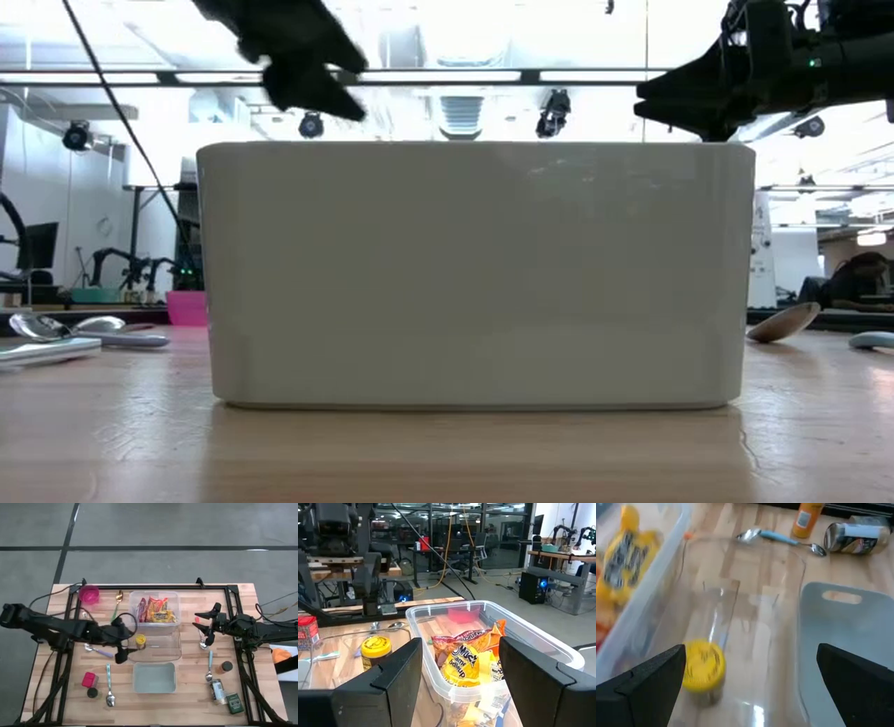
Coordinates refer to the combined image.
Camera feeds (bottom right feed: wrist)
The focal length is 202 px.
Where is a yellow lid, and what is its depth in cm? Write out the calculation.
Position in the image: (701, 666)
Edges: (702, 692), (706, 641)
Span in the image = sqrt((706 - 702)**2 + (692 - 641)**2) = 51 px
Real span ~ 4.8 cm
Distance = focal length * real span / span in the image = 202 * 4.8 / 51 = 19.0 cm
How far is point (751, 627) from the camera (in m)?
0.337
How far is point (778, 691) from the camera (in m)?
0.287
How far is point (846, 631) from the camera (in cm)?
34.5
